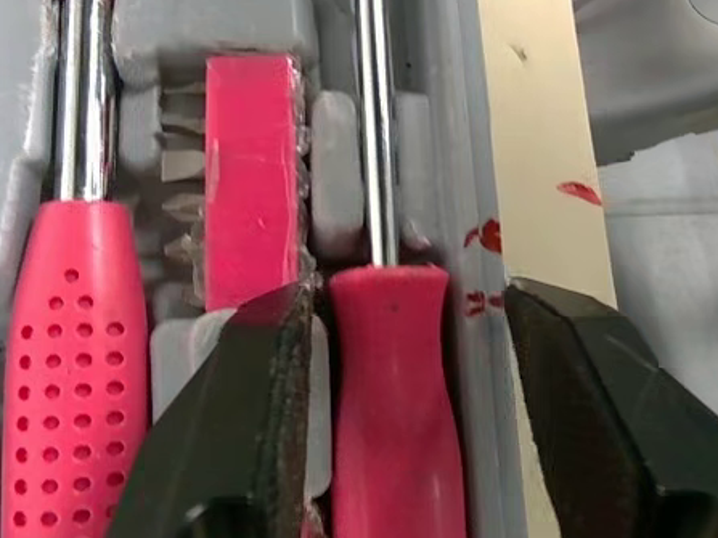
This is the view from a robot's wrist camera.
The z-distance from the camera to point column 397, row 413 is 10.2 centimetres.
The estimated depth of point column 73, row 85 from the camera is 10.7 centimetres.
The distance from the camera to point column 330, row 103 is 11.4 centimetres.
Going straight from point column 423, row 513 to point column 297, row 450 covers 2.8 centimetres.
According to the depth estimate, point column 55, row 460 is 9.6 centimetres from the camera.
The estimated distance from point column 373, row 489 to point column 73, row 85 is 8.4 centimetres.
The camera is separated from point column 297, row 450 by 8.3 centimetres.
